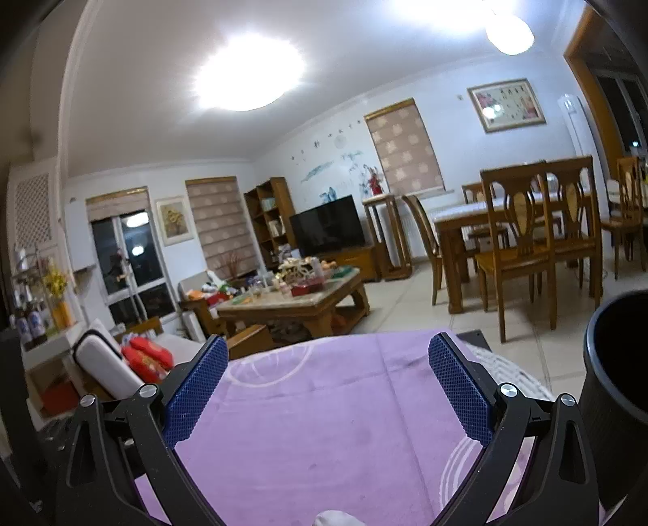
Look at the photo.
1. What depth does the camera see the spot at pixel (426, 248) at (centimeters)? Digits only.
195.1
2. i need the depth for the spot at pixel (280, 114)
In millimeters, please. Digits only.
3114
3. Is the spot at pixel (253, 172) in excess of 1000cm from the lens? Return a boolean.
False
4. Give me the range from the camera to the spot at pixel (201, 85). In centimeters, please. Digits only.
183.1
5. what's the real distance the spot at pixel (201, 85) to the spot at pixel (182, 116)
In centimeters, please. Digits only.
59.2
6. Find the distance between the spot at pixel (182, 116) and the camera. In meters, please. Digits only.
2.219
